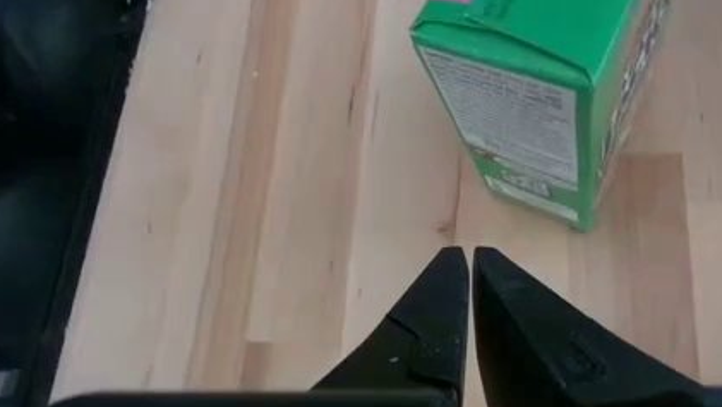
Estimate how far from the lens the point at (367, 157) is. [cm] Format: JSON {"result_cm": 25.1}
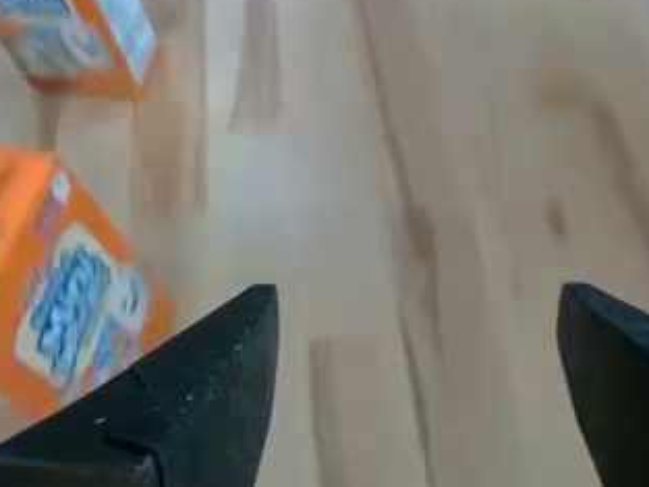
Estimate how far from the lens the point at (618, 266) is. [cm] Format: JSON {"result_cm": 30.7}
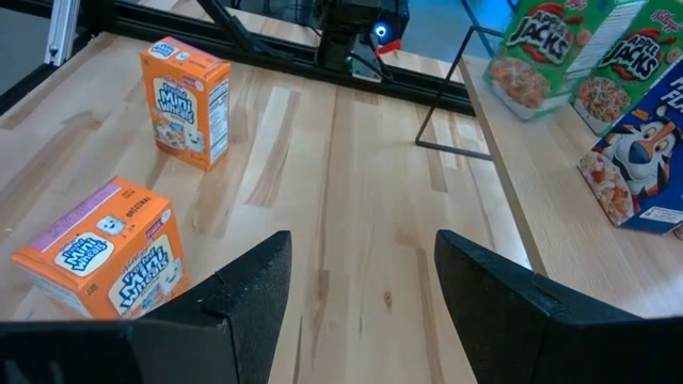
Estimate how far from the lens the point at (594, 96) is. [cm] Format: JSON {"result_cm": 36.6}
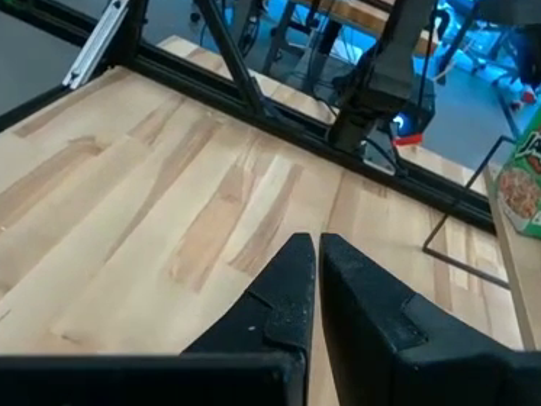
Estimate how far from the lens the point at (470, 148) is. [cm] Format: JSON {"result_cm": 308.0}
